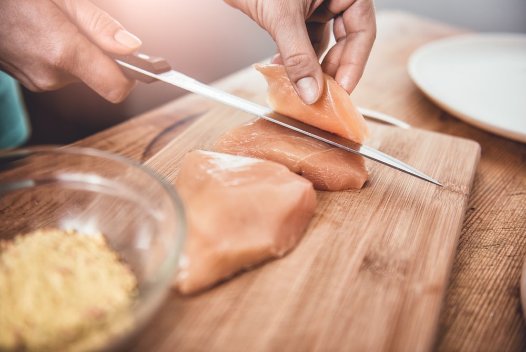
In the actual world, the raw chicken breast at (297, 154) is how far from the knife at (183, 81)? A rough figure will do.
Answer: approximately 10 centimetres
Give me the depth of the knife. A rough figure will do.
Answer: approximately 36 centimetres
